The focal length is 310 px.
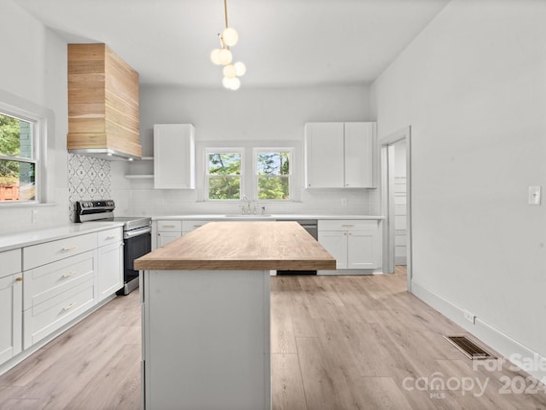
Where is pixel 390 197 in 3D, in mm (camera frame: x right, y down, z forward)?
(1780, -116, 4758)

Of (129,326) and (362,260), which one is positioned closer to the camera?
(129,326)

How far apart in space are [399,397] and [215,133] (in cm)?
446

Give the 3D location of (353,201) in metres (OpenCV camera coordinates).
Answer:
(1.35, -0.06, 5.23)

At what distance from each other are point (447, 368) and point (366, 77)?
13.5 ft

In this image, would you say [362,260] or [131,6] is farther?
[362,260]

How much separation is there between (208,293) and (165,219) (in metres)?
3.35

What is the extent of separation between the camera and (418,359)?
7.37 ft

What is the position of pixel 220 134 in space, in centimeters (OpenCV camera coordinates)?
(-90, -119, 521)

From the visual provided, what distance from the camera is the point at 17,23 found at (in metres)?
2.83

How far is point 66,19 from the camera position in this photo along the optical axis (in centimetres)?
309

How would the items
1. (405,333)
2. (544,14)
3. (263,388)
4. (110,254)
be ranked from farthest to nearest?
(110,254) > (405,333) > (544,14) > (263,388)

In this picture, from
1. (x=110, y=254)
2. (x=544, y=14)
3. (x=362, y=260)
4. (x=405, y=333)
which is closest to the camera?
(x=544, y=14)

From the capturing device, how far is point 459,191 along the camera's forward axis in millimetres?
2862

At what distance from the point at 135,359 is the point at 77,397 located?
0.46m

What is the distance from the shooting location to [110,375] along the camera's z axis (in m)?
2.00

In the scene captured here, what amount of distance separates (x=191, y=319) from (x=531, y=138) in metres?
2.39

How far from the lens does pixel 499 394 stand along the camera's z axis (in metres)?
1.89

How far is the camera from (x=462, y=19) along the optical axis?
279cm

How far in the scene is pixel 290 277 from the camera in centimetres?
448

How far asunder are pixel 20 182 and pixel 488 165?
423 centimetres

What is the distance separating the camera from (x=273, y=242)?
191 cm

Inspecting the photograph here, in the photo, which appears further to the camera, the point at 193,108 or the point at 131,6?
the point at 193,108
